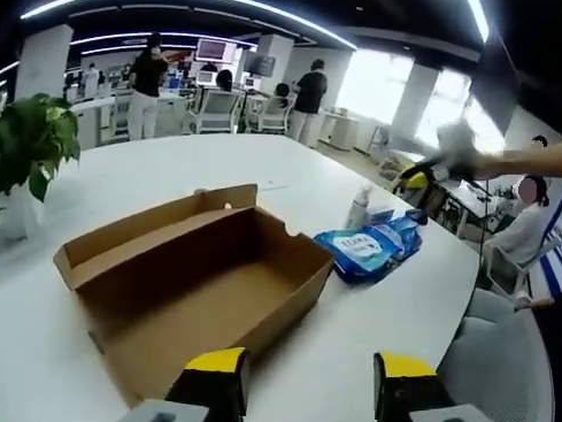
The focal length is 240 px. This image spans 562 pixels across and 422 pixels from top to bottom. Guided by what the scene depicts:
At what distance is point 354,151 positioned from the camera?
15.414ft

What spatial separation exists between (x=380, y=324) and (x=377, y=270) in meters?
0.11

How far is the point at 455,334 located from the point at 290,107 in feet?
10.40

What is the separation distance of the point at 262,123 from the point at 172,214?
2.89 m

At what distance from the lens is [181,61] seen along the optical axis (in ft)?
16.63

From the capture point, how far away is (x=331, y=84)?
16.135 ft

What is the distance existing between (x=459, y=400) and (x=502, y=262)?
1.52 m

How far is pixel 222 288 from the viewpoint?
13.21 inches

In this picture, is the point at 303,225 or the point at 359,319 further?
the point at 303,225

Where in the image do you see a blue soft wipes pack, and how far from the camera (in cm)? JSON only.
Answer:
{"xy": [366, 250], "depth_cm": 43.3}

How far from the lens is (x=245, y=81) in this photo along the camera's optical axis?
334.8 centimetres

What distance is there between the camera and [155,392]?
7.04 inches

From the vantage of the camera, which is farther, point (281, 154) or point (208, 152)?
point (281, 154)

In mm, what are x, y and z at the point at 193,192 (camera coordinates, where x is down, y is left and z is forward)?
(-49, 217, 572)

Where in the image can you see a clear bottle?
(361,205)

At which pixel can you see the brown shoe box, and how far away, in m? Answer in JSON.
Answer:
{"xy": [201, 282], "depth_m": 0.336}

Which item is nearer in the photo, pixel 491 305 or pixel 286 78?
pixel 491 305

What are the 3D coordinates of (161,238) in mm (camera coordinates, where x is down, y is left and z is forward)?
(31, 156, 286)

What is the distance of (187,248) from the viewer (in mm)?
307

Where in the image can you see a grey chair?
[508,373]

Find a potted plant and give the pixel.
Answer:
[8, 160]

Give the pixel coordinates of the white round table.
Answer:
[37,344]

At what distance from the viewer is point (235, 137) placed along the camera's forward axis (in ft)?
3.60
